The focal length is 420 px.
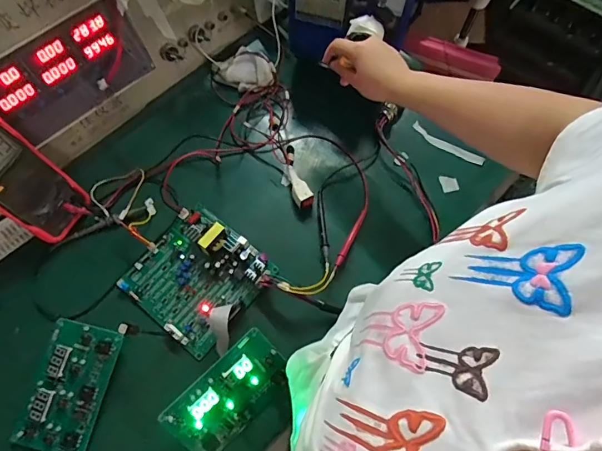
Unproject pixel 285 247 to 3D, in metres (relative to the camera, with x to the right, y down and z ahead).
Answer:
(-0.026, 0.039, 0.727)

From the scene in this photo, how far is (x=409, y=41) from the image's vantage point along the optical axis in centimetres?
108.0

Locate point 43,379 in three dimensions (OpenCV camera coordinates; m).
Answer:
(-0.351, 0.210, 0.574)

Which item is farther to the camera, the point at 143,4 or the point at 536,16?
the point at 536,16

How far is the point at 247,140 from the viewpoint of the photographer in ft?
2.39

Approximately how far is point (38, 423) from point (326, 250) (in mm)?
460

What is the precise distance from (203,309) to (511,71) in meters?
1.34

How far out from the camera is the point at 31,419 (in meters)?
0.56

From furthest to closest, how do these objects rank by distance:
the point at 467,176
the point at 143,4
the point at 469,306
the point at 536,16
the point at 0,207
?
the point at 536,16 > the point at 467,176 > the point at 143,4 > the point at 0,207 > the point at 469,306

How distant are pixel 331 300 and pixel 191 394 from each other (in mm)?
231

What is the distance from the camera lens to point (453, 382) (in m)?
0.23

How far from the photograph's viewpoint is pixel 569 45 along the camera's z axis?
1282 mm

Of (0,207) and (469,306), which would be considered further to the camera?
(0,207)

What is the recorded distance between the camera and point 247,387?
1.871 feet

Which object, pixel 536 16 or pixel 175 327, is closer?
pixel 175 327

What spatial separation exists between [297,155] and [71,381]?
1.573 feet

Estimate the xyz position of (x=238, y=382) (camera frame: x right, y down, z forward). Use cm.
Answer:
(-8.4, 21.1, 56.4)

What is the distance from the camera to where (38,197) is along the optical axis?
61.2cm

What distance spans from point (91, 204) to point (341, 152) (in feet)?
1.39

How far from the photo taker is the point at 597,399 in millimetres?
183

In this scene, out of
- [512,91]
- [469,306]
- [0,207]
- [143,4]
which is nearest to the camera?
[469,306]

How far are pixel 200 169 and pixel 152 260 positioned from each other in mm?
178

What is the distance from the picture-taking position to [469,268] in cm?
25.9
